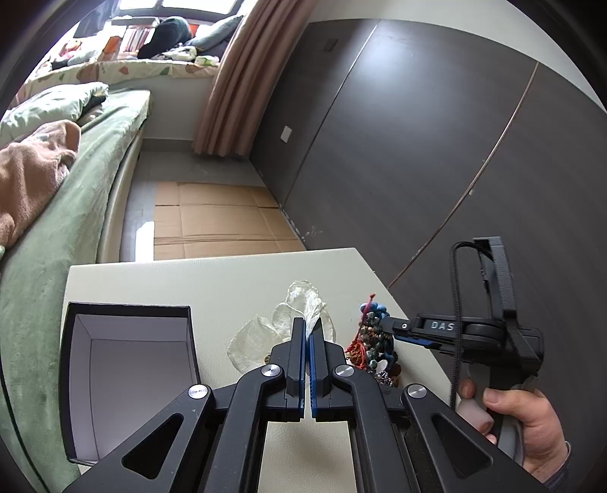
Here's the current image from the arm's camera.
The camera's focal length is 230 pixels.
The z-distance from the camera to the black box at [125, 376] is 133 millimeters.
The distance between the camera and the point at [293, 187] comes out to 1163 millimeters.
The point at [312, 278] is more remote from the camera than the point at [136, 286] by 121 millimeters.
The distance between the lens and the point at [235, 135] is 1368 millimeters.
